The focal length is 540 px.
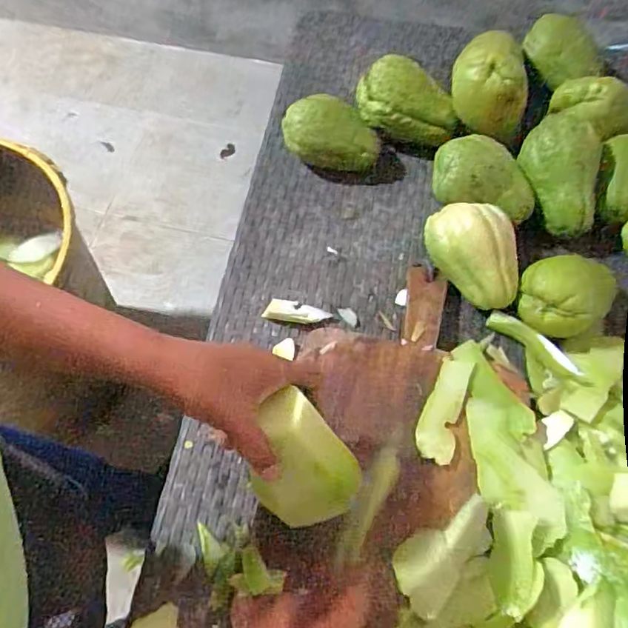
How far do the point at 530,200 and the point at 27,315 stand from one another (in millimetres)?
511

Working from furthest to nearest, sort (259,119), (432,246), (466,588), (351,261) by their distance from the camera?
(259,119) > (351,261) > (432,246) > (466,588)

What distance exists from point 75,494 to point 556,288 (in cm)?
48.8

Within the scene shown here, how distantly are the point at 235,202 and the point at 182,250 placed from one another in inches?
8.57

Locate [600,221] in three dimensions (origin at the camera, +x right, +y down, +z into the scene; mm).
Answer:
(329, -107, 619)

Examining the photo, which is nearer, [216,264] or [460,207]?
[460,207]

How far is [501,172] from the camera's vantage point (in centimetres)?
59.0

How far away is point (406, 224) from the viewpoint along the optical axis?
25.60 inches

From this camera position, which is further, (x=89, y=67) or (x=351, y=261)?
(x=89, y=67)

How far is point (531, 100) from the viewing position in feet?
2.363

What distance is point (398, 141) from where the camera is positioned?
2.243 ft

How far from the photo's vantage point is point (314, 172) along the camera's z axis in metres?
0.670

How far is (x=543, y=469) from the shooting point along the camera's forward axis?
48.3cm

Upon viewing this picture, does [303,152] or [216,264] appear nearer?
[303,152]

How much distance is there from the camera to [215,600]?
18.15 inches

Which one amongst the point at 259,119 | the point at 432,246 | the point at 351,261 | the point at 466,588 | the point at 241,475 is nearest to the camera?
the point at 466,588

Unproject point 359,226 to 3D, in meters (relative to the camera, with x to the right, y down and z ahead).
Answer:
(0.055, -0.106, 0.649)

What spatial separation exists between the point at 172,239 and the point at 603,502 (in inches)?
47.94

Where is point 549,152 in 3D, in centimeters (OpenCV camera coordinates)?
(26.2, -17.9, 59.9)

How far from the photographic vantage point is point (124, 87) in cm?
168.1

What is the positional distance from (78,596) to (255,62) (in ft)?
5.385

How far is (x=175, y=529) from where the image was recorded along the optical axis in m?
0.490

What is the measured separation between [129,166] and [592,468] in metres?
1.436
